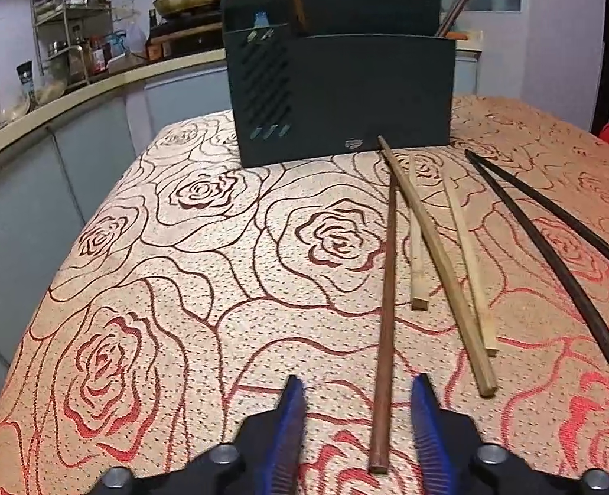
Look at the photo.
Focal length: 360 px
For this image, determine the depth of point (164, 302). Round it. 18 cm
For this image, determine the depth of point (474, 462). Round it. 7 cm
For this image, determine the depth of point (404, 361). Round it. 13 cm
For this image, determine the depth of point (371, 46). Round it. 28 cm
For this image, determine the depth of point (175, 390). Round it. 13 cm
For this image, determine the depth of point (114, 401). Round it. 13 cm
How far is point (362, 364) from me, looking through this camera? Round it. 14 cm
